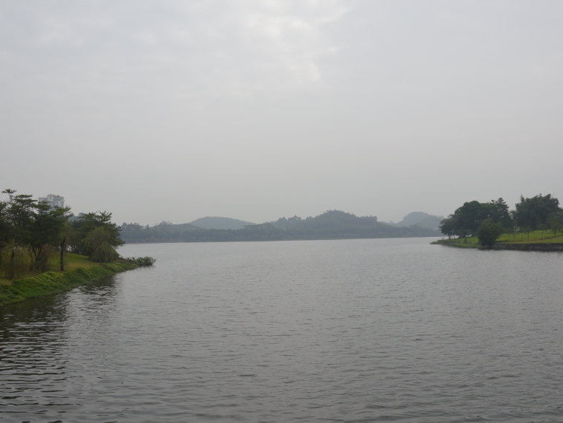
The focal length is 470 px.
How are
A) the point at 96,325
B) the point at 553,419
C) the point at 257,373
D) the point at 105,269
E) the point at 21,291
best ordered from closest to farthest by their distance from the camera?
the point at 553,419
the point at 257,373
the point at 96,325
the point at 21,291
the point at 105,269

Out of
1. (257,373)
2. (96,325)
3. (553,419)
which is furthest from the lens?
(96,325)

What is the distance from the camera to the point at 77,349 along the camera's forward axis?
78.3ft

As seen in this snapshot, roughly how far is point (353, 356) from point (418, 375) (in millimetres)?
3927

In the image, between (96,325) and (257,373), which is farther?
(96,325)

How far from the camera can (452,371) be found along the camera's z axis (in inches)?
721

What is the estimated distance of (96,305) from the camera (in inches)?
1562

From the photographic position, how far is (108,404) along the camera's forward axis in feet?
52.0

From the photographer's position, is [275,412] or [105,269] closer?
[275,412]

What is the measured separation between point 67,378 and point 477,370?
52.3 ft

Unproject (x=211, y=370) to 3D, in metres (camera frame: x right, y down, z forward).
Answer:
(-2.81, 6.44, 19.43)

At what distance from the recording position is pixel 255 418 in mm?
14268

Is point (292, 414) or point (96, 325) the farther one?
point (96, 325)

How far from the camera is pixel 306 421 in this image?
13.9 meters

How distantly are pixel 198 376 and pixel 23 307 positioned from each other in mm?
26401

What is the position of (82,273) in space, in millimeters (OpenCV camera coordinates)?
(-26070, 8128, 64037)

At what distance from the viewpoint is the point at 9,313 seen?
3547 centimetres

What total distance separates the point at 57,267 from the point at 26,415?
51518 mm

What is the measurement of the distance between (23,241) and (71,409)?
44.4m

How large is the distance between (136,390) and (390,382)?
9.13 meters

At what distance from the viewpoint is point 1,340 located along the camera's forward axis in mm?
25701

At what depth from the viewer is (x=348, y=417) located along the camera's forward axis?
46.4ft

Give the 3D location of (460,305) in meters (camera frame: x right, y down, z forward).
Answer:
(13.42, 7.07, 34.84)
